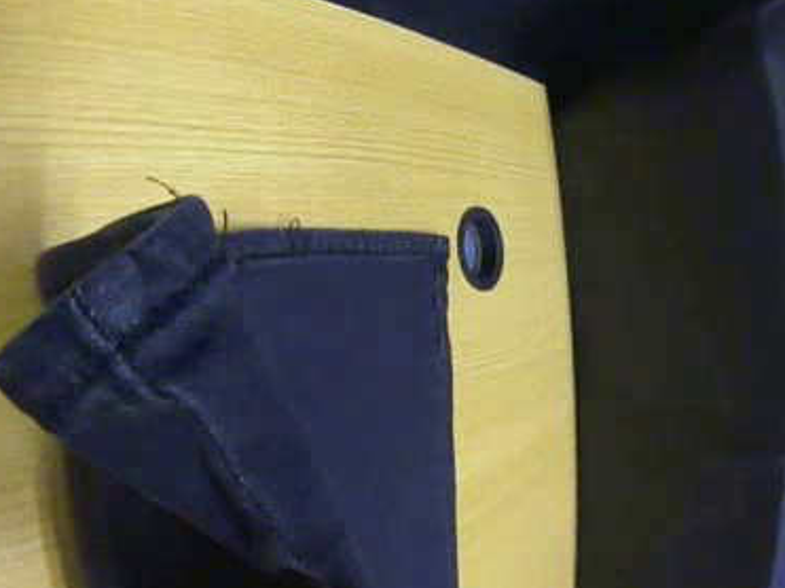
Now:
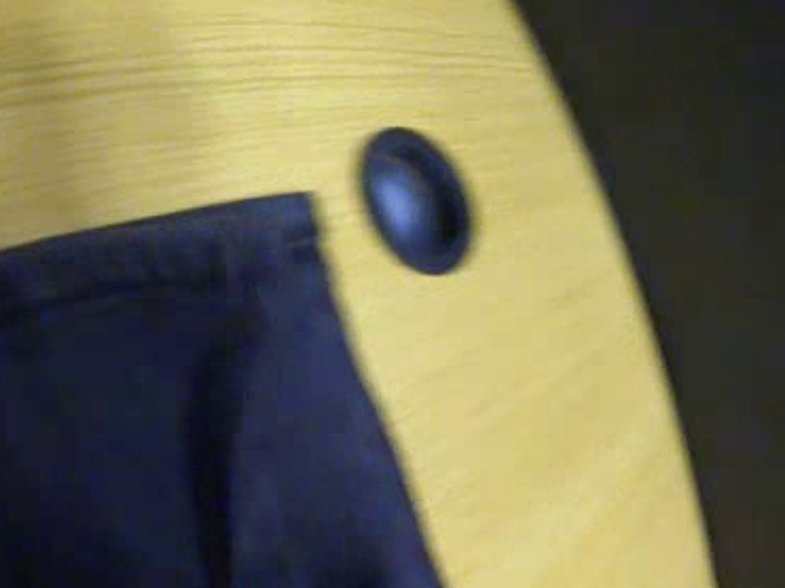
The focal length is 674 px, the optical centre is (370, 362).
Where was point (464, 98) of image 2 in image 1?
[513, 193]
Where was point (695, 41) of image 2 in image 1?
[657, 191]
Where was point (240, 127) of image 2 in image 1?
[419, 195]
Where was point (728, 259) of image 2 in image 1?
[632, 322]
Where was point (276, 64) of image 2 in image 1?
[438, 160]
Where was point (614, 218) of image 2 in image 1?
[570, 282]
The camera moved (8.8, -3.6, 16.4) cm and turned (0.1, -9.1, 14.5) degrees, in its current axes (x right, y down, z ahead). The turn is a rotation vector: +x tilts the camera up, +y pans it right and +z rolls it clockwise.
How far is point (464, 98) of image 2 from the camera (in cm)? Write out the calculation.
In image 1: (513, 193)
Lens distortion: too large to triangulate
Depth ≈ 25.1 cm
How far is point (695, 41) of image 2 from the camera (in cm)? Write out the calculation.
In image 1: (657, 191)
Lens distortion: too large to triangulate
Depth ≈ 22.9 cm
